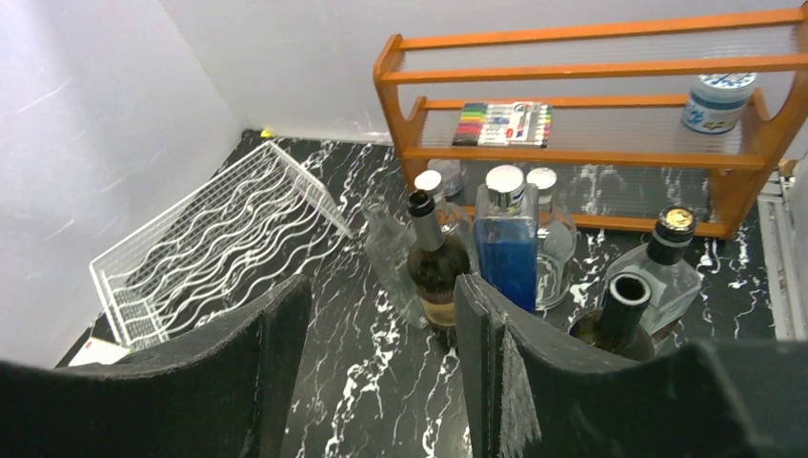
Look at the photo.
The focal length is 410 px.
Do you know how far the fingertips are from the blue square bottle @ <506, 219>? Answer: 10 inches
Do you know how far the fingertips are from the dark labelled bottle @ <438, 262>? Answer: 12 inches
